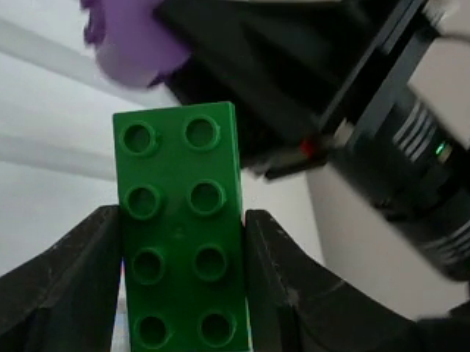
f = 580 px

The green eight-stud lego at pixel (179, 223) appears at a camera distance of 14.5 cm.
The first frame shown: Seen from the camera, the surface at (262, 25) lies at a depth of 24.0 cm.
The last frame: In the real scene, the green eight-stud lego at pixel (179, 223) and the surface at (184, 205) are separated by 0.5 cm, point to point.
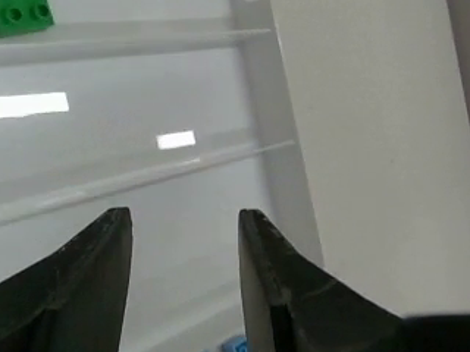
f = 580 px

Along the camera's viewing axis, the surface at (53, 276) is 9.6 cm out.
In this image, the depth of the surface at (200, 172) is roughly 38.4 cm.
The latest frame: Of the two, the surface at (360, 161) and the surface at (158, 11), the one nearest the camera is the surface at (158, 11).
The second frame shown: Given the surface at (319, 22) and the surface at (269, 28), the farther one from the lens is the surface at (319, 22).
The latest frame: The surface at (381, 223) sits 53.1 cm from the camera.
